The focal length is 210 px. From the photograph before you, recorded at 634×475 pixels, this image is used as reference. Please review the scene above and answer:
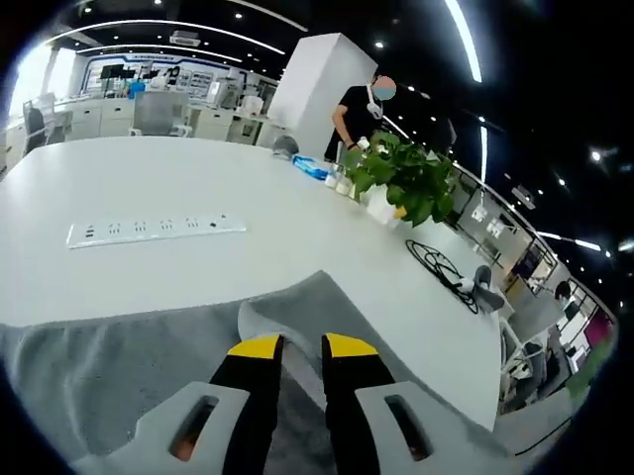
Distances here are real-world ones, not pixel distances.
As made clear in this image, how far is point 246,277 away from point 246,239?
0.079m

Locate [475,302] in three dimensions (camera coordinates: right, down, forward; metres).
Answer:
(0.507, 0.190, 0.479)

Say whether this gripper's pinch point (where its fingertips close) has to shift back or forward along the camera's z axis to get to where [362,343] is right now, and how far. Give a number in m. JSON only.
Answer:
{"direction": "back", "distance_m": 0.034}

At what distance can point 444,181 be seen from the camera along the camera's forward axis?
515mm

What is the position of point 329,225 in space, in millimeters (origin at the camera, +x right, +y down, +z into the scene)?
(42, -35, 477)

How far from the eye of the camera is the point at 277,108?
9.916 ft

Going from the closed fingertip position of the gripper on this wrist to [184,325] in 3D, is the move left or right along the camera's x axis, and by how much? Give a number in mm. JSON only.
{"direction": "left", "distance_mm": 118}

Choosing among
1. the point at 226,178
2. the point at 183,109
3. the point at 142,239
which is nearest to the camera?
the point at 142,239

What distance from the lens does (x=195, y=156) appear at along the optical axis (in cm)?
51.5

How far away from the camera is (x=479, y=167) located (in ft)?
12.803

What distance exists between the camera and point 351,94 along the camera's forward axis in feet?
4.082

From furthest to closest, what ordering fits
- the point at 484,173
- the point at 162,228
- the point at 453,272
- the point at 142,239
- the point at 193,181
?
the point at 484,173 > the point at 453,272 > the point at 193,181 > the point at 162,228 > the point at 142,239

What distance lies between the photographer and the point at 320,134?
3.007 m

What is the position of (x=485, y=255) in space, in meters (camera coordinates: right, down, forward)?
(4.680, 0.407, 4.138)

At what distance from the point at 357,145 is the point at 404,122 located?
4.518 metres

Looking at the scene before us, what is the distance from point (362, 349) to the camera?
0.085 metres

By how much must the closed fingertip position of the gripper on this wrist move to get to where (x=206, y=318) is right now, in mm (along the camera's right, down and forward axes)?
(-101, 27, 57)

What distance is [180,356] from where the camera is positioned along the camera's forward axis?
136 mm

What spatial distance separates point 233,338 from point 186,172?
410 mm

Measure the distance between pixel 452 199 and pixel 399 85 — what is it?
4.109m

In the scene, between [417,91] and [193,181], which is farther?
[417,91]

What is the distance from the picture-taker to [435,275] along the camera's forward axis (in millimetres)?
507

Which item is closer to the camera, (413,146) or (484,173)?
(413,146)

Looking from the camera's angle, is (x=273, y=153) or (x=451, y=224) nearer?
(x=273, y=153)

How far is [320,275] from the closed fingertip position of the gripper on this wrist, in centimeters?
18.9

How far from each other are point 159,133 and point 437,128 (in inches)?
104.39

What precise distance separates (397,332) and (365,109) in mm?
1541
